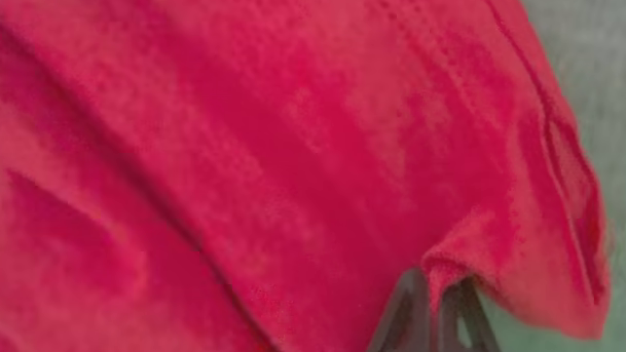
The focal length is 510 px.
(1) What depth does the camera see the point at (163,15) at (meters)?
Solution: About 0.118 m.
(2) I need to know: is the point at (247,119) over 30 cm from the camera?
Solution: Nope.
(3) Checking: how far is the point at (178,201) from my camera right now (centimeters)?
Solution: About 12.0 cm.
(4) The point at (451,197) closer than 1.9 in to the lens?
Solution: Nope.
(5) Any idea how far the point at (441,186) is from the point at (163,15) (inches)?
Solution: About 2.7 in.
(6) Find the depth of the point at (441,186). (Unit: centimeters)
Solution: About 10.1 cm.
